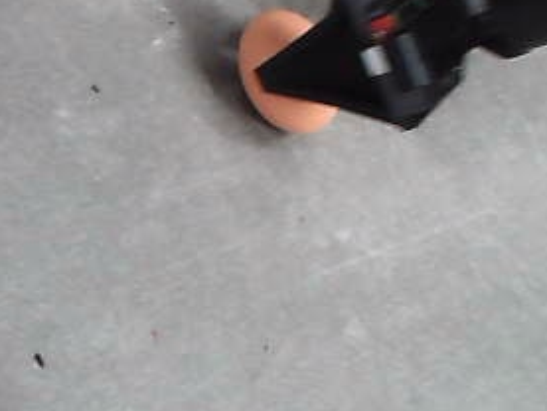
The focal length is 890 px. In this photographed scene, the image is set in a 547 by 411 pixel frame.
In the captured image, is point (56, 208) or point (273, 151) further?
point (273, 151)

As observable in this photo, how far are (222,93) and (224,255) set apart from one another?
0.08m

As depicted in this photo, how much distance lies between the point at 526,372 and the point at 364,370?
0.09 m

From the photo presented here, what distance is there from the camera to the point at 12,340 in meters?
0.32

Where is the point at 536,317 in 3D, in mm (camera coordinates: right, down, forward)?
(128, 54, 428)

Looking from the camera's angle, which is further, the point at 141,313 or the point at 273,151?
the point at 273,151

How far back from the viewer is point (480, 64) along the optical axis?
1.661 ft

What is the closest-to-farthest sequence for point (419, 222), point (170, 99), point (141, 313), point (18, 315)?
point (18, 315)
point (141, 313)
point (170, 99)
point (419, 222)

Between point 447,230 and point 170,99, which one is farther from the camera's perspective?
point 447,230

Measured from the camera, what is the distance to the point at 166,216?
1.202ft

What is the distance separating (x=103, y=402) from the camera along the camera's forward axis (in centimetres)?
31.8

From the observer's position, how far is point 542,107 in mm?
512

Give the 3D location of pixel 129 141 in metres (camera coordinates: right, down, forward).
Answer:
(-0.060, -0.027, 0.376)

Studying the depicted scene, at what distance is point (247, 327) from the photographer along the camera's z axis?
1.174ft

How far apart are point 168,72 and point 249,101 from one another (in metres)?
0.04

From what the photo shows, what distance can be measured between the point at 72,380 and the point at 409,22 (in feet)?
0.60

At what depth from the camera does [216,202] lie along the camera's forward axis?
0.38m

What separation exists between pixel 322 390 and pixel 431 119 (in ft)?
0.57

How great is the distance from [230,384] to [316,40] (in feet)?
0.46

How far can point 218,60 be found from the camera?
0.42 metres

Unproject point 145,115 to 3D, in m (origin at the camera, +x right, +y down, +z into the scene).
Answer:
(-0.054, -0.038, 0.387)

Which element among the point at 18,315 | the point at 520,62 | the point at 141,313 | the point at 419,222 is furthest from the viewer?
the point at 520,62

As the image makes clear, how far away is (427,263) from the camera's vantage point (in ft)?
1.36
